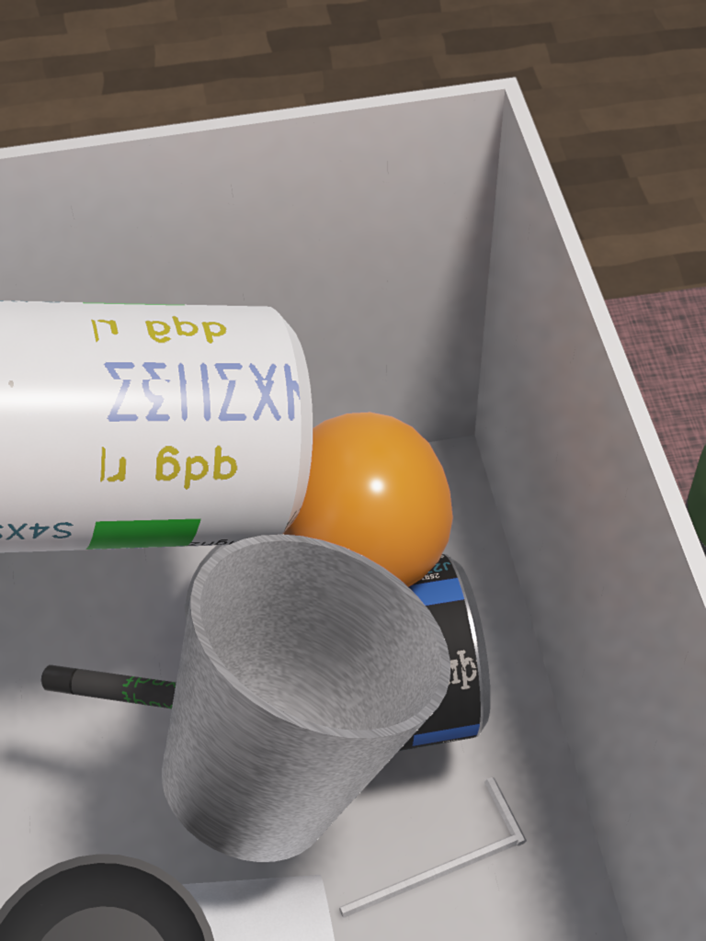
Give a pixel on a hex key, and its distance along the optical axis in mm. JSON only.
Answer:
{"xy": [449, 865], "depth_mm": 598}

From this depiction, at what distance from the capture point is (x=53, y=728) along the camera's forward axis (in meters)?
0.641

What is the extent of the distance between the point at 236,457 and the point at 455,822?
0.706 ft

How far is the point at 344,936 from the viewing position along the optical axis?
585 mm

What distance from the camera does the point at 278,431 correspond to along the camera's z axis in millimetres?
487

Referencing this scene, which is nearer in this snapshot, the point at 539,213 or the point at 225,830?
the point at 225,830

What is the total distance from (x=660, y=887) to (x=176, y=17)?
75.48 inches

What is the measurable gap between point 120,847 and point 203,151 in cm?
28.6

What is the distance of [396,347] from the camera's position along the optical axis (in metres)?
0.666

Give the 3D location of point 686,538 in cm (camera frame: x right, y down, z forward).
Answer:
(9.9, 2.0, 43.6)

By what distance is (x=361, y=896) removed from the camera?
0.595m

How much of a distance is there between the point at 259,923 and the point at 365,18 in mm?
1884

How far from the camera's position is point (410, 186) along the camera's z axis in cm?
58.7

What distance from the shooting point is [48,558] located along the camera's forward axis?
0.693 metres

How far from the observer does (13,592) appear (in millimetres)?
682

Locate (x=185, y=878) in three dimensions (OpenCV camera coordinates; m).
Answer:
(-0.069, 0.167, 0.600)

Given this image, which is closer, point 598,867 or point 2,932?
point 2,932
